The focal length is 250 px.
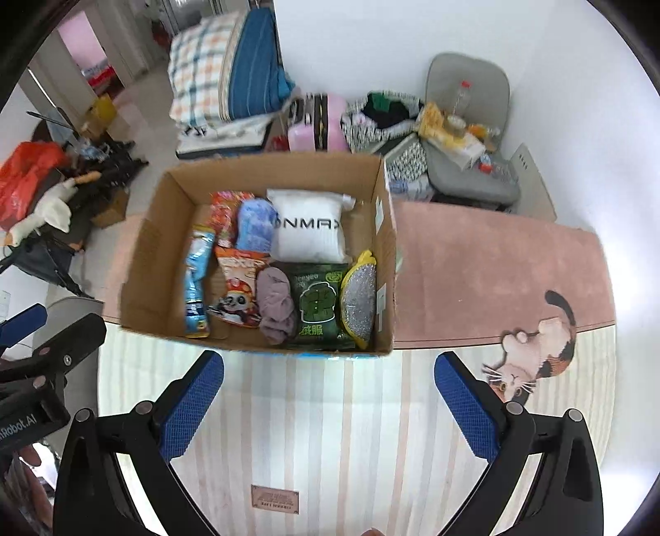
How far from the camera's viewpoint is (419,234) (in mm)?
390

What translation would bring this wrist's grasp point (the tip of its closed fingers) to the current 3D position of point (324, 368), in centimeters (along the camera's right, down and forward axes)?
(-0.7, 8.5, 20.3)

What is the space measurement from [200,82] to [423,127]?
886 mm

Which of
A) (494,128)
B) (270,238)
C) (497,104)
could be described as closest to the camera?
(270,238)

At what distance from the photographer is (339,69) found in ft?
2.444

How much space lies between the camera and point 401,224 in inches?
15.59

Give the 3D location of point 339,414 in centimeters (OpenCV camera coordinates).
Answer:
(1.5, 18.5, 31.2)

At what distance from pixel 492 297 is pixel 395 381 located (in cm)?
21.0

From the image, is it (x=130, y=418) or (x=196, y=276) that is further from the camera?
(x=196, y=276)

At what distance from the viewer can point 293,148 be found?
2.794 feet

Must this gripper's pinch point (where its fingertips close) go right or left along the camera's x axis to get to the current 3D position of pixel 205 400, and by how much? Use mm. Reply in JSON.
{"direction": "left", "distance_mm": 52}

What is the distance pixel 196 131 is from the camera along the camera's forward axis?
829 millimetres

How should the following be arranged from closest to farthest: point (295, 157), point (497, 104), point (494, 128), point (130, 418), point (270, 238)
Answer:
point (130, 418), point (295, 157), point (270, 238), point (497, 104), point (494, 128)

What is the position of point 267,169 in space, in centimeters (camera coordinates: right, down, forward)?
(-8.8, -15.8, 33.5)

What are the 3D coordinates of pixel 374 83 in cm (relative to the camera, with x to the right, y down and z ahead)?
(18.4, -79.2, 79.8)

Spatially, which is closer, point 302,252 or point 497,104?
point 302,252

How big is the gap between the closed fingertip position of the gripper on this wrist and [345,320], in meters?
0.175

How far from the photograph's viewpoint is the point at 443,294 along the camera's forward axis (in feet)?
1.178

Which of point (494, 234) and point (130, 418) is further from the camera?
point (494, 234)

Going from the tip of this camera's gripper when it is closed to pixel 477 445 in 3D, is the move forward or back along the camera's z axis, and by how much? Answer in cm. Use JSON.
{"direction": "back", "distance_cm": 6.6}

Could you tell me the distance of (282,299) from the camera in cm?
31.1

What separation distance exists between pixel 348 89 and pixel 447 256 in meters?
0.881

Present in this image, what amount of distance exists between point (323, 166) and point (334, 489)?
1.523 feet

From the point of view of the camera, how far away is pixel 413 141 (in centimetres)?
84.0

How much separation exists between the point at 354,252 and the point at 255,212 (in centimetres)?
16.0

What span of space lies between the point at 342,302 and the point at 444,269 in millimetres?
183

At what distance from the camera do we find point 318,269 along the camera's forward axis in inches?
13.65
